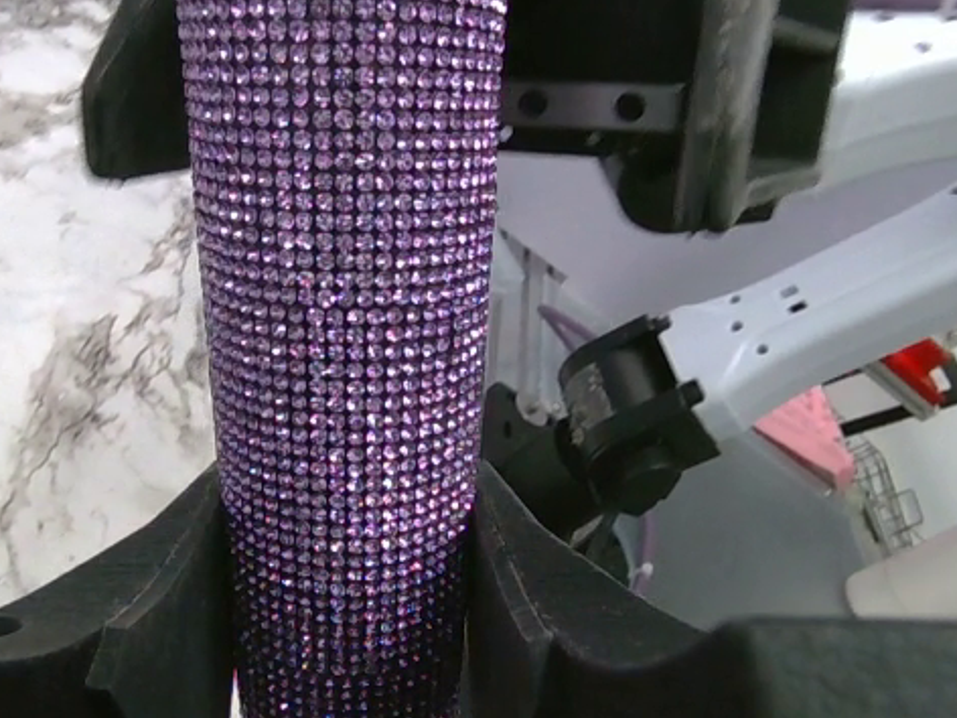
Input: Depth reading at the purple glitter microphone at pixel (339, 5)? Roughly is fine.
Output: 8 cm.
